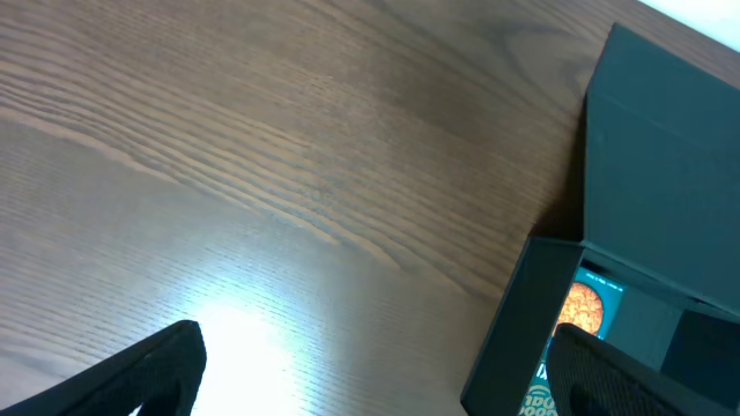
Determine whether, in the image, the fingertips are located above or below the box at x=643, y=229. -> below
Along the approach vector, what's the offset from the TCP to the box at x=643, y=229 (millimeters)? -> 215 millimetres
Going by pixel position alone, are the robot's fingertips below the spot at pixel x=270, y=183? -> yes
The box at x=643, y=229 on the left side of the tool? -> no
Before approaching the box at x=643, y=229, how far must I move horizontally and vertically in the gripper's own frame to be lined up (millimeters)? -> right 237 millimetres, down 87 millimetres
